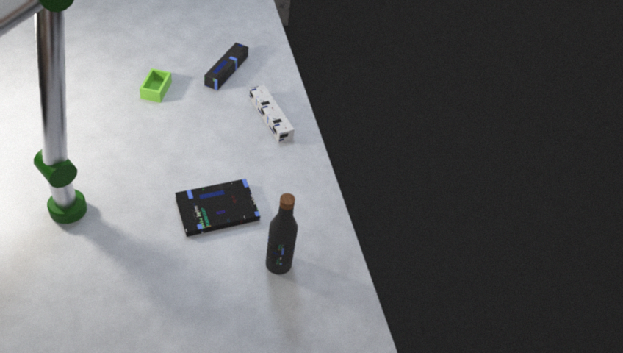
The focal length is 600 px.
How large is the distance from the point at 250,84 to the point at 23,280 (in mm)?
813

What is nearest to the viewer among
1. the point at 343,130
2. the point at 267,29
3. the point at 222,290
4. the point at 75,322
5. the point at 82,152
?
the point at 75,322

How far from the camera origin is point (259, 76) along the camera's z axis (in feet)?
5.827

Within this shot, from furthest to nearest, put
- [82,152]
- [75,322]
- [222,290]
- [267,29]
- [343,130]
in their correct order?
1. [343,130]
2. [267,29]
3. [82,152]
4. [222,290]
5. [75,322]

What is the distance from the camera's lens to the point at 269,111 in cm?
162.4

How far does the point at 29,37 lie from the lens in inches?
69.68

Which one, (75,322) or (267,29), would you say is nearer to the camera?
(75,322)

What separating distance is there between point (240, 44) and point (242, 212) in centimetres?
62.4

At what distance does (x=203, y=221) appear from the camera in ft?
4.524

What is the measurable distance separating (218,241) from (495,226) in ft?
4.933

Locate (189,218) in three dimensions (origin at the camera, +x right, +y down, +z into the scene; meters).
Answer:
(-0.283, 0.098, 1.379)

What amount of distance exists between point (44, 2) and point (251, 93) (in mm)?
750

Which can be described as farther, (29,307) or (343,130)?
(343,130)

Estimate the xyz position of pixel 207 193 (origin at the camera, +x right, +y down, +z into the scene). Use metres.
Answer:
(-0.250, 0.042, 1.434)

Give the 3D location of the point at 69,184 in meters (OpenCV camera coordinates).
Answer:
(-0.526, 0.018, 1.297)

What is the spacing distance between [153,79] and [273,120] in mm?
384

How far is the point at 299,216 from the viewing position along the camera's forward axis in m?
1.445

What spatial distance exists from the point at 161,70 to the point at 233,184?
498 millimetres

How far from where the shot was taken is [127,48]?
5.864ft

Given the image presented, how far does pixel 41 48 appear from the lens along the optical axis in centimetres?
105.6

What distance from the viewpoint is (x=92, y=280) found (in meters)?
1.266

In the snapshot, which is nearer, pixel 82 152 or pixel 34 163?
pixel 34 163

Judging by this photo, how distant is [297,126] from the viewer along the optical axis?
165.3 cm
